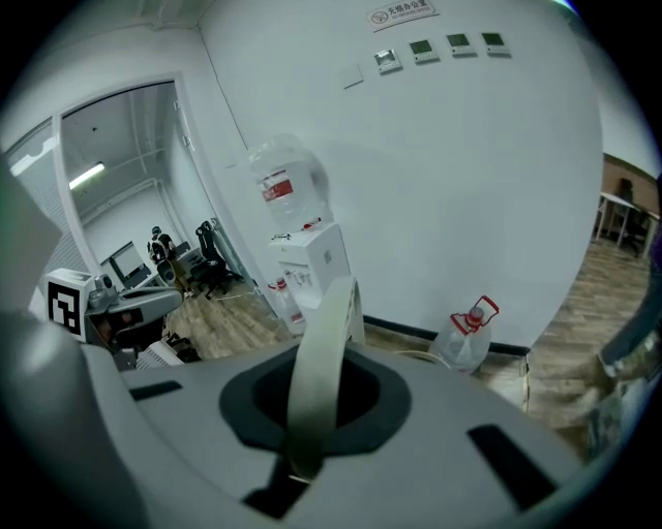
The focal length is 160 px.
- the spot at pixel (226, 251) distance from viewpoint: 223.9 centimetres
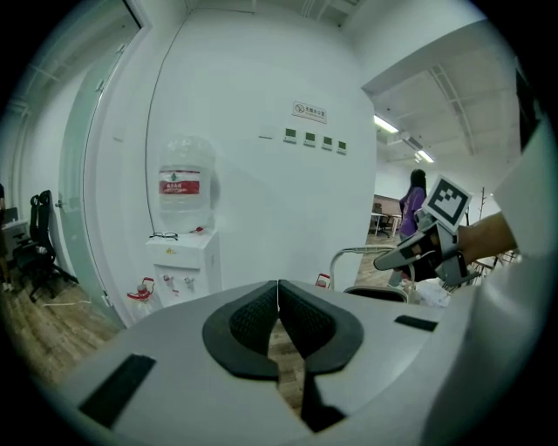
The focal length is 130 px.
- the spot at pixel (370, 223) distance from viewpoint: 382.7 centimetres
